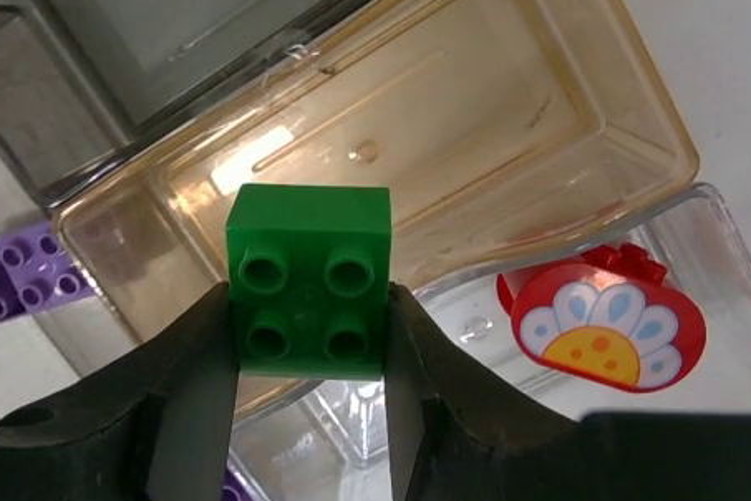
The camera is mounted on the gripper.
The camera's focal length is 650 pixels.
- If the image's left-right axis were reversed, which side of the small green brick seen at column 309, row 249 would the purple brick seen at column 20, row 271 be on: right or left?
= right
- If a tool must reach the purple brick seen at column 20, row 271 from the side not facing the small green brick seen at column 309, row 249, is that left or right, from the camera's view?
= left
